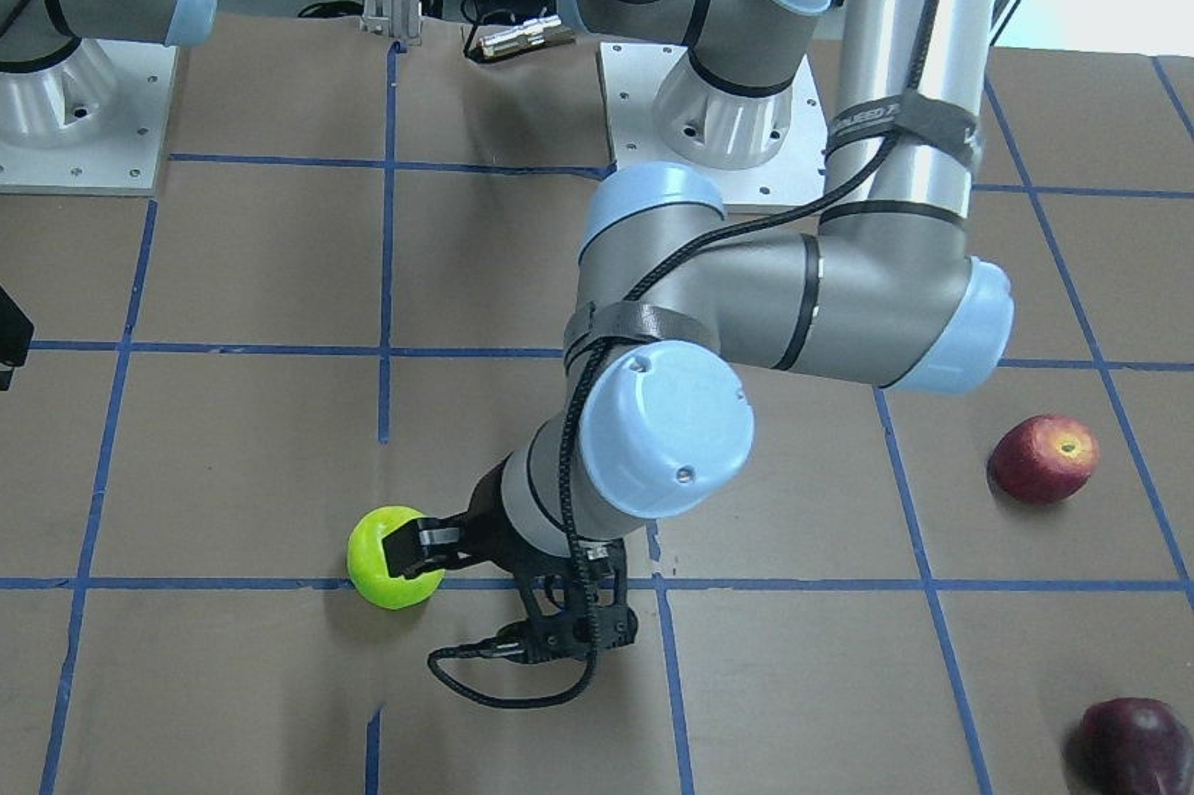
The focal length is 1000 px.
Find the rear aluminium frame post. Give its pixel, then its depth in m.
(392, 7), 1.161 m
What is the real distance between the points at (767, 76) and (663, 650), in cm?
58.4
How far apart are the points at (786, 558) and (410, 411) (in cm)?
36.3
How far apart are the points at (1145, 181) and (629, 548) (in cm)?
78.7
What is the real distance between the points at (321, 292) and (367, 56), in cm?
33.9
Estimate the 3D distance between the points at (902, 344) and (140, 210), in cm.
79.3
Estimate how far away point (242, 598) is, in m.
0.838
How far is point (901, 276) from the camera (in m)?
0.510
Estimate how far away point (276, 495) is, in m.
0.895
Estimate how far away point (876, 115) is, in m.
0.525
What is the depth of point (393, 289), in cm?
100.6
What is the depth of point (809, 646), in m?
0.842
